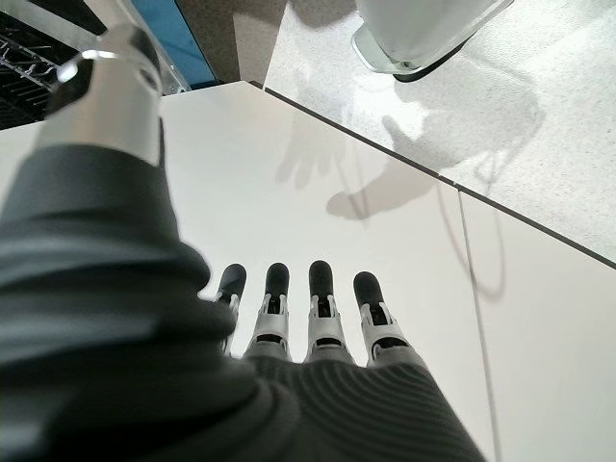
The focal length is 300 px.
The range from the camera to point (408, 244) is 29.1 centimetres.
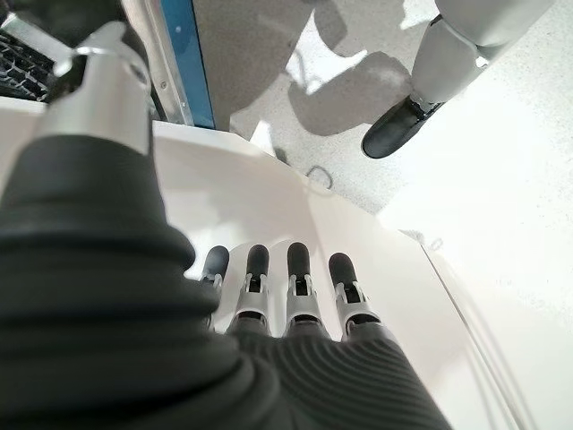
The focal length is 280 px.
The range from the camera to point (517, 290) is 51.9 centimetres.
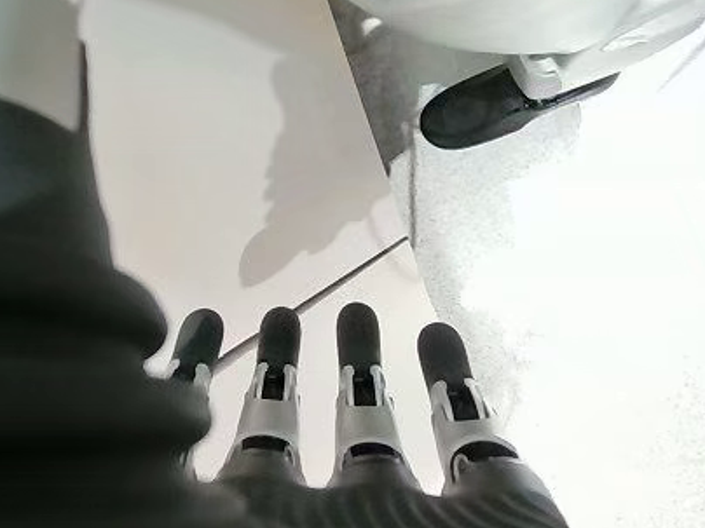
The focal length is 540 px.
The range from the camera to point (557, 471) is 63.3 centimetres.
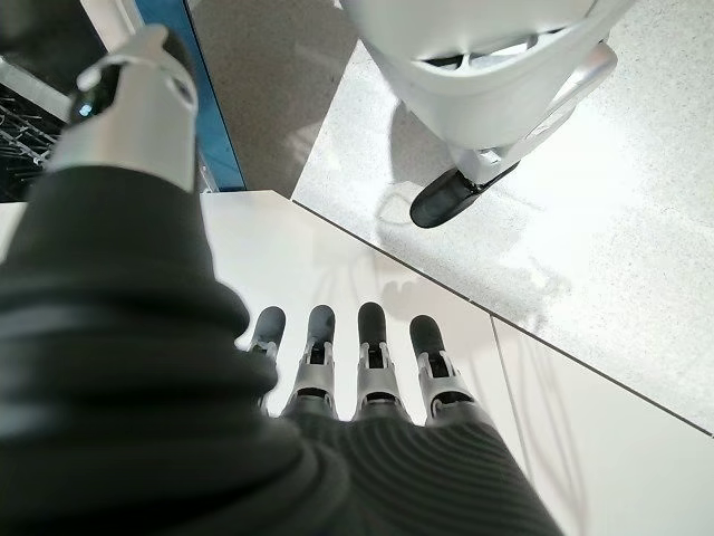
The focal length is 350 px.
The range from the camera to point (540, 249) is 55.6 centimetres.
